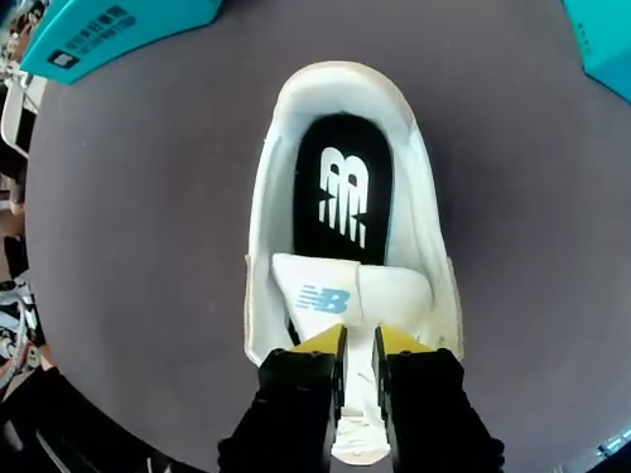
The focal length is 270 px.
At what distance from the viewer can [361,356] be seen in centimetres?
11.1

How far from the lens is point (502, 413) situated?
19.3 cm

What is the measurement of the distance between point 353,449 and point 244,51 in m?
0.32

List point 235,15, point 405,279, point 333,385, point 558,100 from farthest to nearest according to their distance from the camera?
point 235,15 → point 558,100 → point 405,279 → point 333,385

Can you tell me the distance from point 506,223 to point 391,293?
0.15 metres

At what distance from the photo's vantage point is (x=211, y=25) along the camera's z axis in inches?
7.80

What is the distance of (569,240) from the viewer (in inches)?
6.38

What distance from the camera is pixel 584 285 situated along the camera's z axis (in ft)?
0.53

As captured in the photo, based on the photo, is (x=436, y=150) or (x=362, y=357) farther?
(x=436, y=150)

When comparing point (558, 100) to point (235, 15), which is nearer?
point (558, 100)

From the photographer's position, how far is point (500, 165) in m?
0.17

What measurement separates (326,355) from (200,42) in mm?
296

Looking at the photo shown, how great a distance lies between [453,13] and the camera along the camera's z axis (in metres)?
0.16

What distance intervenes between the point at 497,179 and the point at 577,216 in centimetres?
10.4

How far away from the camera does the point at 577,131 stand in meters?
0.15

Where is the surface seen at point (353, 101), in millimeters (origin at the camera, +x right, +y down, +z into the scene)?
(12, -47, 83)

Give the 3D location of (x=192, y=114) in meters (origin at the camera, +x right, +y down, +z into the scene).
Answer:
(-0.120, -0.111, 0.211)
